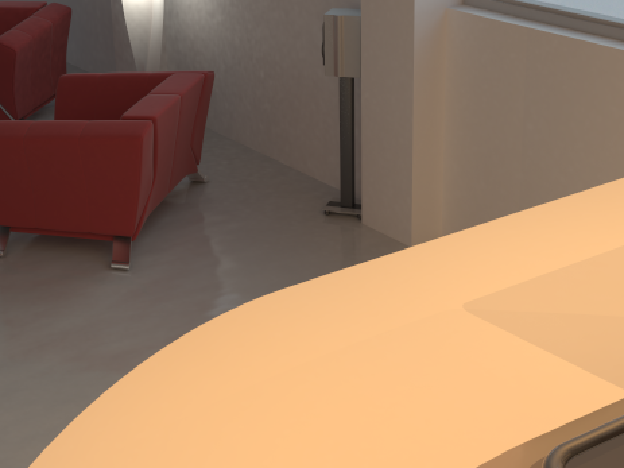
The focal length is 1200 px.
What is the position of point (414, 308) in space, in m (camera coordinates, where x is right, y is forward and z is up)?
(0.15, 1.76, -0.11)

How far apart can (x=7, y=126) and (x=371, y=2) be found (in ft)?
6.34

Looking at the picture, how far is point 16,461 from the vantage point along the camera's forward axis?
14.5ft

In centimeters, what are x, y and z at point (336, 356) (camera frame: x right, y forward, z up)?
(3, 164, -17)

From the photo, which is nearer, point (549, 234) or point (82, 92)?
point (549, 234)

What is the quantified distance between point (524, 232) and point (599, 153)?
3389 mm

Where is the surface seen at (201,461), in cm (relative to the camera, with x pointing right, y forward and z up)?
(-14, 152, -29)

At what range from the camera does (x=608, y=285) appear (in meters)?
1.83

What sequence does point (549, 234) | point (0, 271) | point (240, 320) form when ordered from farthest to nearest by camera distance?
point (0, 271) → point (549, 234) → point (240, 320)

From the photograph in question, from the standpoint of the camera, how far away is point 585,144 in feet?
17.4

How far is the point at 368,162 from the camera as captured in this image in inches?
247

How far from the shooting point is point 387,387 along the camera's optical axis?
1568 mm

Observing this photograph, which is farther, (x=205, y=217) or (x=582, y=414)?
(x=205, y=217)

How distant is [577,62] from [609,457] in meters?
3.99

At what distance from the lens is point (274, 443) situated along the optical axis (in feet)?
4.95

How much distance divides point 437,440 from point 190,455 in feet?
1.03

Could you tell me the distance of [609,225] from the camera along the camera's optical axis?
2.03m

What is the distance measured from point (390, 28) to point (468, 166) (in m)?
0.77

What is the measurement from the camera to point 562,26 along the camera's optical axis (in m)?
5.37

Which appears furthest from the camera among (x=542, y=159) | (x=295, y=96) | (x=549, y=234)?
(x=295, y=96)

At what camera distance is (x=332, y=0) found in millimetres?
6498

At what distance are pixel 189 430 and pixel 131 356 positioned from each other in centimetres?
365

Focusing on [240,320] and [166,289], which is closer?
[240,320]
